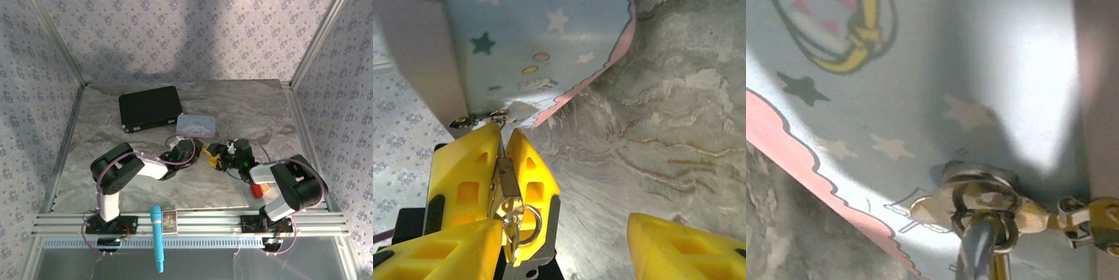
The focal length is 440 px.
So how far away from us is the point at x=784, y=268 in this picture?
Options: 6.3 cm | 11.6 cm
11.6 cm
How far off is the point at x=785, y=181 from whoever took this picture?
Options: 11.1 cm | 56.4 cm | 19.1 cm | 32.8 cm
11.1 cm
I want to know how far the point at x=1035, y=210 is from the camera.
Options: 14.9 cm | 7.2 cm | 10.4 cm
7.2 cm
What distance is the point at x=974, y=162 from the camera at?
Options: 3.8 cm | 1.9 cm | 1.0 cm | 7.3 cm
7.3 cm
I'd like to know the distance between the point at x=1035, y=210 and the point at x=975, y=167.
1.3 cm
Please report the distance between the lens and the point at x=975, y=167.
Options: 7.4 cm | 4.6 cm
7.4 cm
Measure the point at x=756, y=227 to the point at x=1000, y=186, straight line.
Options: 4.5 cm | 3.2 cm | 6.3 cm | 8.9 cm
6.3 cm
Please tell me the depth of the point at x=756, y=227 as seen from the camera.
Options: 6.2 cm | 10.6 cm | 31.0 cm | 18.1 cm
10.6 cm
